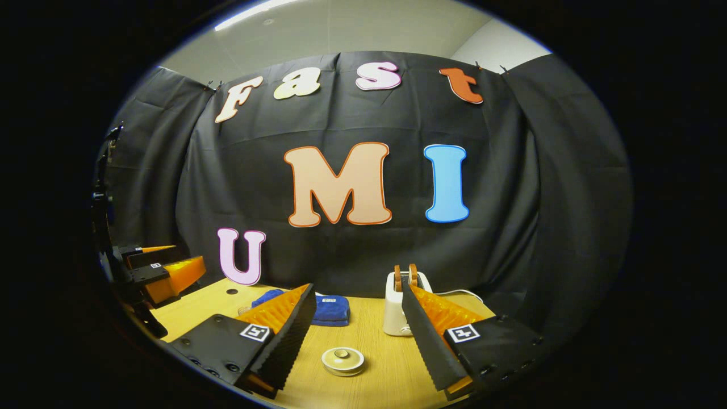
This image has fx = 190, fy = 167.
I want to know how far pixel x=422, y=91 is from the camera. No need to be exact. 61 centimetres, roughly.
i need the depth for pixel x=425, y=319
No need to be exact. The depth is 9 centimetres.
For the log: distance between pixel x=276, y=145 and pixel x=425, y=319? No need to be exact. approx 75 centimetres
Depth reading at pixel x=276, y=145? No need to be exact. Maybe 62 centimetres.
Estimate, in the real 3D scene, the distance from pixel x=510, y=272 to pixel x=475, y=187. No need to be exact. That's roughly 44 centimetres.
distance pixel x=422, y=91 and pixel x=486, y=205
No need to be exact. My estimate is 60 centimetres.
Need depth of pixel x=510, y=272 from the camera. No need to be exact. Roughly 53 centimetres.
